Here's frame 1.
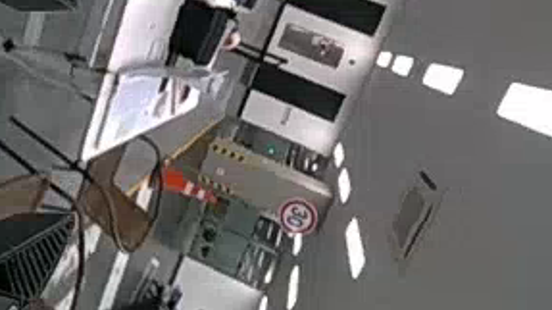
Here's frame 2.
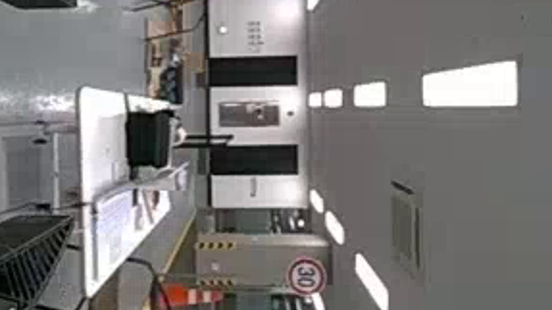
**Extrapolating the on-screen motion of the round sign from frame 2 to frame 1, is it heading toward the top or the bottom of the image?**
the top

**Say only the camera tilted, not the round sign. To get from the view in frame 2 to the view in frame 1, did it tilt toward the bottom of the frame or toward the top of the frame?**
toward the bottom of the frame

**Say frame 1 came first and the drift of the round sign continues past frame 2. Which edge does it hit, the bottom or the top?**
the bottom

